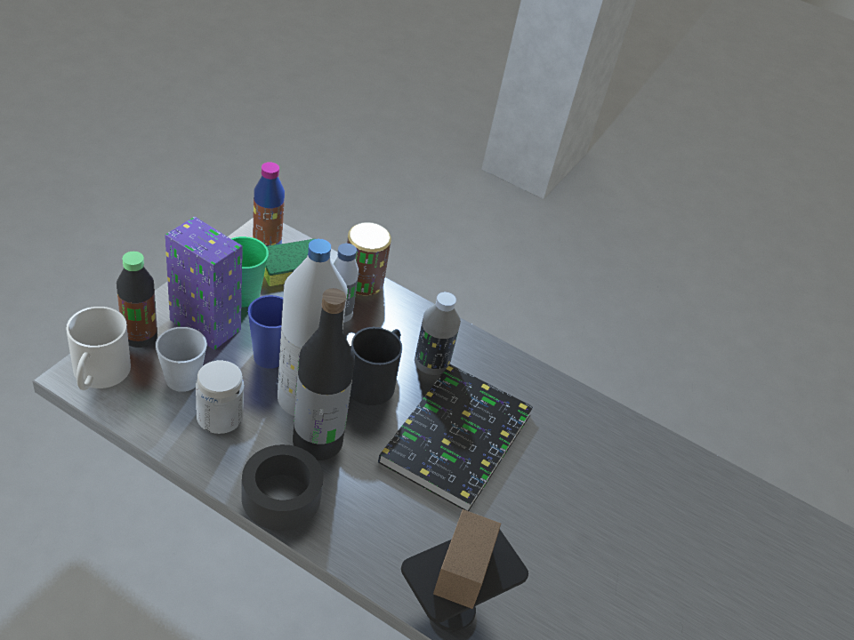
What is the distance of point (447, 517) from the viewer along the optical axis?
135.8cm

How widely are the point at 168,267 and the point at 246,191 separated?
6.059 ft

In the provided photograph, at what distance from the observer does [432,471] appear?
1386 mm

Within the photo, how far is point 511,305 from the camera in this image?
10.014ft

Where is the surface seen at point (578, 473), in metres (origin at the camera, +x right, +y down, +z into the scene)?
(0.233, 0.236, 1.451)

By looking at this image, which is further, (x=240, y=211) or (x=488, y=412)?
(x=240, y=211)

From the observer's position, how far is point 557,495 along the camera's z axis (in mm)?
1415

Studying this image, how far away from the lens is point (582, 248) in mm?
3318

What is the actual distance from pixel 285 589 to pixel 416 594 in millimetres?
1167

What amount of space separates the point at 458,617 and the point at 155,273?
6.435ft

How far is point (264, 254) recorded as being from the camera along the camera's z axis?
1.566 m

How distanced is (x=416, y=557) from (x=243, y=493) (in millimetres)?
272

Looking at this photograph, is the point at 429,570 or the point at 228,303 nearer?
the point at 429,570

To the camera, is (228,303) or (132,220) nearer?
(228,303)

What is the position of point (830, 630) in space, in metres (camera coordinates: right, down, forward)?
(0.565, 0.436, 1.321)

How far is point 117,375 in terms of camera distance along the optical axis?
1428 mm

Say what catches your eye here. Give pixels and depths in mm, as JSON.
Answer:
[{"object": "bottle", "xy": [269, 206], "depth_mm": 1630}, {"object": "cup", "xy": [181, 350], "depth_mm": 1459}]

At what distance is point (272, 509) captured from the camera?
1.268 m
